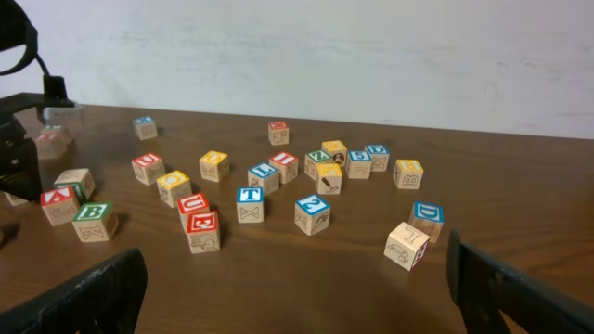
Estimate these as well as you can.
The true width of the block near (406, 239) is 3.7 cm.
